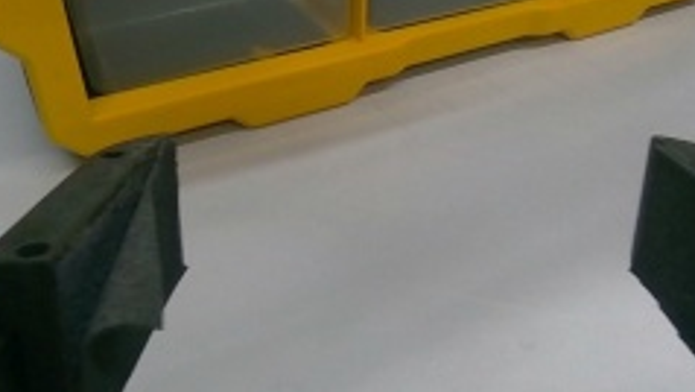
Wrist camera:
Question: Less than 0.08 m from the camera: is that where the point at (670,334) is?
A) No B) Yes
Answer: A)

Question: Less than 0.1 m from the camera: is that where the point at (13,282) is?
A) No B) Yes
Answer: B)

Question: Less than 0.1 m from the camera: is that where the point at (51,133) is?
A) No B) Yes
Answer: A)

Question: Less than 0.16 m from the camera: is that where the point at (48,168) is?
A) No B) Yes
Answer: A)

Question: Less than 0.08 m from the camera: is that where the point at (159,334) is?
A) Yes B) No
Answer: B)

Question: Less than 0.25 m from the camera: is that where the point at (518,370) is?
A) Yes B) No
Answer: A)

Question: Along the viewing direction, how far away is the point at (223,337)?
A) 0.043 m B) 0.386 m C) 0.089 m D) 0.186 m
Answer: D)

